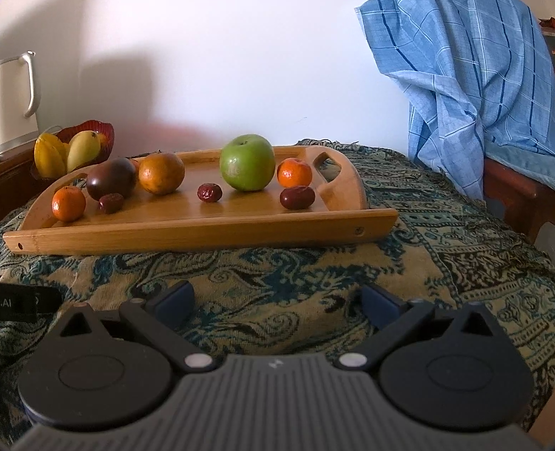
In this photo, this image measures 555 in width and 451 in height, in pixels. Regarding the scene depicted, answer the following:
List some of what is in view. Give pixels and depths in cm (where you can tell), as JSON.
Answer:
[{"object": "blue checked cloth", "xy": [475, 83], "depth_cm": 47.6}, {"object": "wooden tray", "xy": [209, 236], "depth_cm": 18.1}, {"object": "green apple", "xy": [247, 162], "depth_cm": 25.0}, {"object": "red bowl", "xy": [98, 131]}, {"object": "dark purple fruit", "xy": [110, 178], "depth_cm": 24.8}]

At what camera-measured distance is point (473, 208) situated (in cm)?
28.0

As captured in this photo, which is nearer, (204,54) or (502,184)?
(502,184)

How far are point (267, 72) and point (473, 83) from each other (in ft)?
1.825

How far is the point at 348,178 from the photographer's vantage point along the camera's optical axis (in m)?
0.240

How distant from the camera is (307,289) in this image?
0.162 meters

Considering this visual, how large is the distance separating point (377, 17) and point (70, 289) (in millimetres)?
789

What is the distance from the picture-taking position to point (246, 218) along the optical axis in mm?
183

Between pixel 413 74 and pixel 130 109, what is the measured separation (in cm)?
71.9

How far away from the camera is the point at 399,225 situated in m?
0.227

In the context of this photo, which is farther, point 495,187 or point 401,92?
point 401,92

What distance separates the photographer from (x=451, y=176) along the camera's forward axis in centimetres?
45.4

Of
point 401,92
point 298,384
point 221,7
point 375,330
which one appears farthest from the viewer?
point 401,92

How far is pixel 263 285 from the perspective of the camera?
0.164 metres

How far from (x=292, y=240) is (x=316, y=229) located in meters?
0.018

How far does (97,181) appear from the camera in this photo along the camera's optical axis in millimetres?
244

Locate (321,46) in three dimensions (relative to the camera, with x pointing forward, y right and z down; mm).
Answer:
(563, 114, -462)

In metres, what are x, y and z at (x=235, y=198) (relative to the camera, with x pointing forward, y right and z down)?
(0.262, -0.042, -0.027)
